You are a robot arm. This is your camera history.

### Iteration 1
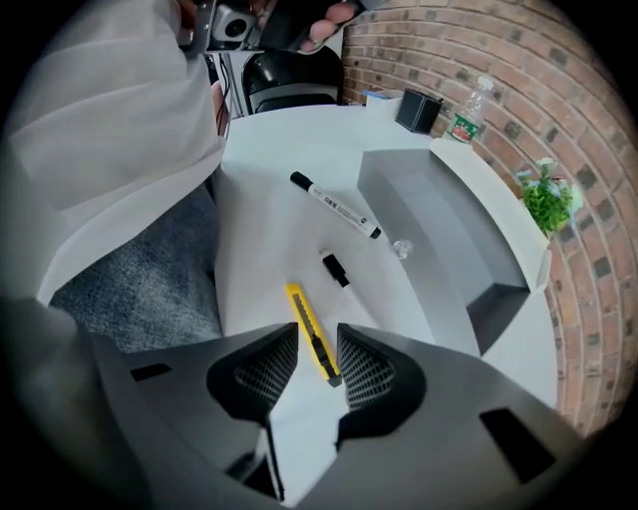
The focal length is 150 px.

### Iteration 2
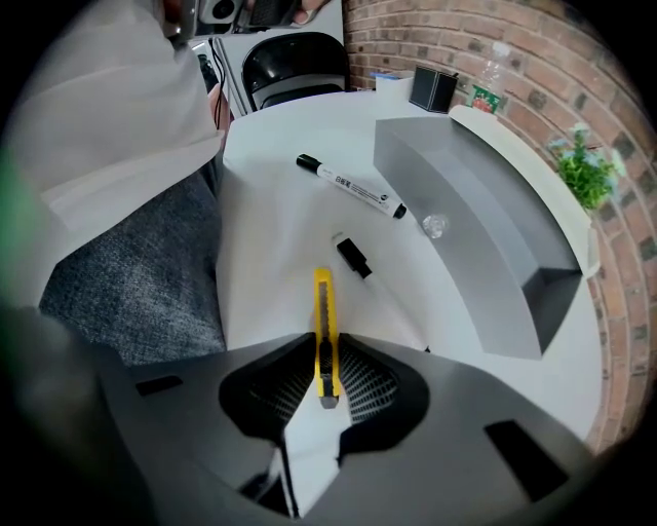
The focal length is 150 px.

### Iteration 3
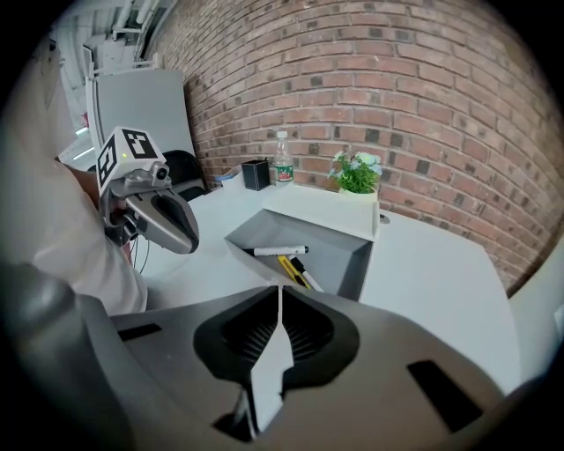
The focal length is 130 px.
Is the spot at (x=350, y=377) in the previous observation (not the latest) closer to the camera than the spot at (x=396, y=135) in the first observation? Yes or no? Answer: yes
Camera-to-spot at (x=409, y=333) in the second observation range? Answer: 100 mm
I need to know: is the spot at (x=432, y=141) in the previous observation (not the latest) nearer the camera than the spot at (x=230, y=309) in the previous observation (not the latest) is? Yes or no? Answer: no
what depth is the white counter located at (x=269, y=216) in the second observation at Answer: 148 mm
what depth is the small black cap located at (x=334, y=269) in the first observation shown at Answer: 137 mm
